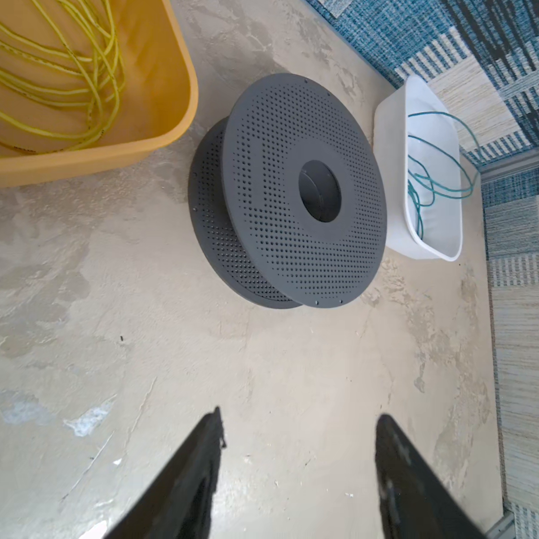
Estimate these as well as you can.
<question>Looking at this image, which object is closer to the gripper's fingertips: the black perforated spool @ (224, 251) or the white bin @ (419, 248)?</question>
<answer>the black perforated spool</answer>
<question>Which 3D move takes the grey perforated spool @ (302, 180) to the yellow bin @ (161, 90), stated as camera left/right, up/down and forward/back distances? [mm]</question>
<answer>108 millimetres left, 52 millimetres up, 50 millimetres back</answer>
